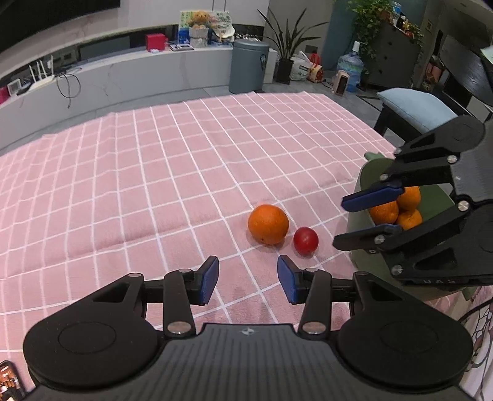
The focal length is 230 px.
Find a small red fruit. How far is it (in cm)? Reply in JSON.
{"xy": [305, 241], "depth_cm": 23.9}
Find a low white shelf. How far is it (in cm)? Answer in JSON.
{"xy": [123, 71], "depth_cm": 113.0}
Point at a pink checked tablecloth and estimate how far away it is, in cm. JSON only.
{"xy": [173, 173], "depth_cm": 30.9}
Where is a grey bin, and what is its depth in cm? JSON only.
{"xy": [249, 66], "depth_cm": 132.3}
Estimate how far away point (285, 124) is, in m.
0.443
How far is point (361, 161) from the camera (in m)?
0.398
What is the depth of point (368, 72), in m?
2.033
